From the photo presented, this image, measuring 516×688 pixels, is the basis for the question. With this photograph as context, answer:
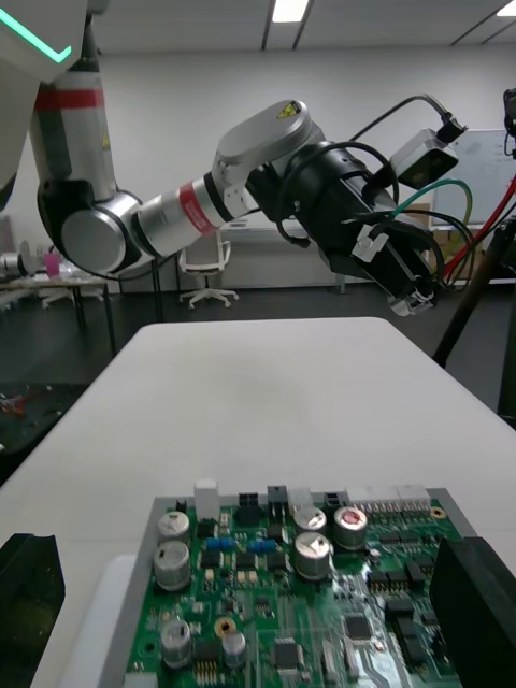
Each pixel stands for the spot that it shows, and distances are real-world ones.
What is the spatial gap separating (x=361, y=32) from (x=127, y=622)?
19.851 ft

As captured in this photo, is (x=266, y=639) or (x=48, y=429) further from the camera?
(x=48, y=429)

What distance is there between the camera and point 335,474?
1.779ft

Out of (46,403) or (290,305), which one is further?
(290,305)

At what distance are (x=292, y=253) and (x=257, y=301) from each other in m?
0.899

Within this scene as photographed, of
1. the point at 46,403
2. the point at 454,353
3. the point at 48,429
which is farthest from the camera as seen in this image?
the point at 454,353

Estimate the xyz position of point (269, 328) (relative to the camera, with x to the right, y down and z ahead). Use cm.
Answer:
(5.0, -4.8, 122.0)

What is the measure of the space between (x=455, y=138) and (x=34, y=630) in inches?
16.08

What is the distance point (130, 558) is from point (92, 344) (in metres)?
3.484

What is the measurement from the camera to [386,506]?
254 millimetres

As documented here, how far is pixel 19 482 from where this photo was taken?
0.543 meters

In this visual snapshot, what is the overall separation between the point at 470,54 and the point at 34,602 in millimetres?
6585

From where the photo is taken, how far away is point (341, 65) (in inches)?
200.00

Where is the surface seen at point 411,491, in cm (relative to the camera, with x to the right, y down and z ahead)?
(9.9, 9.1, 26.2)

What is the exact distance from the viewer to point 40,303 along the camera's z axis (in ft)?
16.174

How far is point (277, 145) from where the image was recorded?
44.0 centimetres

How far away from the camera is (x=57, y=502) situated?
499 mm

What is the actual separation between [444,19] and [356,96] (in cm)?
112.9

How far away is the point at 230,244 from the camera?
513.9cm

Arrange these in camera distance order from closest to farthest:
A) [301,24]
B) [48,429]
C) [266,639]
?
[266,639]
[48,429]
[301,24]

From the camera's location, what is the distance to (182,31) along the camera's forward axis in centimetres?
462.9

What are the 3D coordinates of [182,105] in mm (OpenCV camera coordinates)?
(-858, -2944, 5156)
